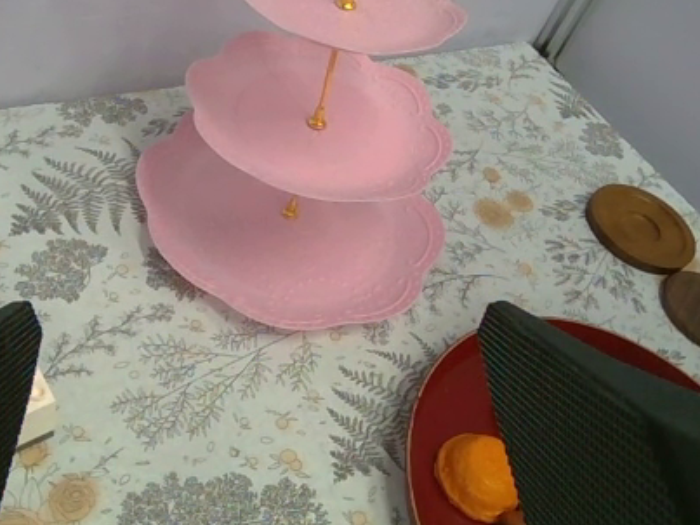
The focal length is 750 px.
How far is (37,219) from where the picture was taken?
1.835ft

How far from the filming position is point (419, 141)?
1.902ft

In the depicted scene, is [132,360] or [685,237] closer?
[132,360]

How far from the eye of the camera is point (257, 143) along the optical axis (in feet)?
1.720

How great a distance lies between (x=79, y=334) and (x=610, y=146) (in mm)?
619

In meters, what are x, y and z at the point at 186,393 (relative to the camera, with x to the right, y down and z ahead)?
(-0.114, 0.090, 0.511)

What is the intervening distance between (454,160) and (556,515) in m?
0.660

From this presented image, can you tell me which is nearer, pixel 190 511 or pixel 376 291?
pixel 190 511

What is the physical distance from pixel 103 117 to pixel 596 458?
2.049ft

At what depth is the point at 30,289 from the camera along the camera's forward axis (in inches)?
20.51

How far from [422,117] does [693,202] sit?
461mm

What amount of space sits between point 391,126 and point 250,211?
13.8cm

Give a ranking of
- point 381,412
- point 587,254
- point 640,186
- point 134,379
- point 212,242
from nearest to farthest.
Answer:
1. point 134,379
2. point 381,412
3. point 212,242
4. point 587,254
5. point 640,186

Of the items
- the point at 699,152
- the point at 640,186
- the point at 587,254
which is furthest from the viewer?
the point at 699,152

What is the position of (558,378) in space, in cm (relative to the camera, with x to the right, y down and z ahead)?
(3.1, 1.7, 11.6)

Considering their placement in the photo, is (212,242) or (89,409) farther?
(212,242)

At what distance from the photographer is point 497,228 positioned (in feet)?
2.349

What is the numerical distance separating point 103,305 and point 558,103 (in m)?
0.590

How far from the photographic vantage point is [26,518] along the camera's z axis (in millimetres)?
429

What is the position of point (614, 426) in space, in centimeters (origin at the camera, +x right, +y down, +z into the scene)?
(3.3, 2.1, 10.0)

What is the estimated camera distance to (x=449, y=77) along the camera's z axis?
857mm

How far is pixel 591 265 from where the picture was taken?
0.722m

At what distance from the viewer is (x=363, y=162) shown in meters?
0.553
